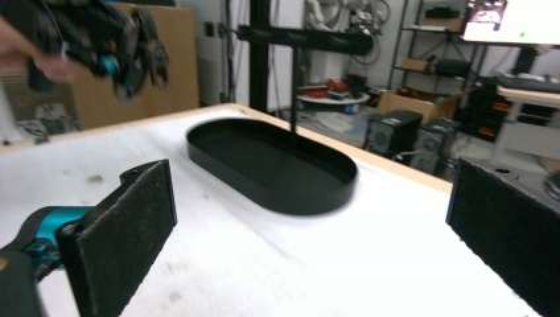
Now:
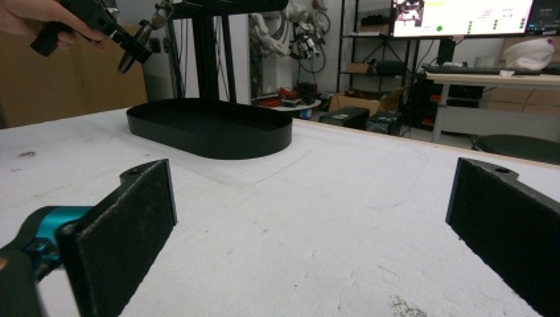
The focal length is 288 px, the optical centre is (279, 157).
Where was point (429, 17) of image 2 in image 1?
[511, 21]
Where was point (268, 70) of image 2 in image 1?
[318, 59]
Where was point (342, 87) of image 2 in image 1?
[394, 83]
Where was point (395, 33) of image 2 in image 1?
[466, 36]
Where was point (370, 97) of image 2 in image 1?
[424, 97]
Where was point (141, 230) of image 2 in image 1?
on the gripper
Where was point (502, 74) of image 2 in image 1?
out of view
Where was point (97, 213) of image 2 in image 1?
on the gripper
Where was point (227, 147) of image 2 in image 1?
[289, 203]
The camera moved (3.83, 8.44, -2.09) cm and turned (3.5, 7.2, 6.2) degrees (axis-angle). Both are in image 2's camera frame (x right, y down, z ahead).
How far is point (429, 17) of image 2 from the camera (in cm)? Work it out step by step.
Match in image 1: (511, 21)
Lens distortion: small
Without the rotation = (511, 21) rotated by (-3.5, -7.2, -6.2) degrees = (439, 32)
Disparity in y = 32 - 17 = 15 px
Pixels from centre = 32 - 157 = -125 px
Depth = (focal length * move down - pixels from centre * move ahead) / disparity = (288 * 8.44 - (-125) * (-2.09)) / 15 = (2430.72 - 261.25) / 15 = 2169.47 / 15 = 144.6 cm
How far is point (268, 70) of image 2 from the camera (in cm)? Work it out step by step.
Match in image 1: (318, 59)
Lens distortion: small
Without the rotation = (318, 59) rotated by (-3.5, -7.2, -6.2) degrees = (272, 77)
Disparity in y = 77 - 70 = 7 px, too small to triangulate
Depth ≈ 319.7 cm
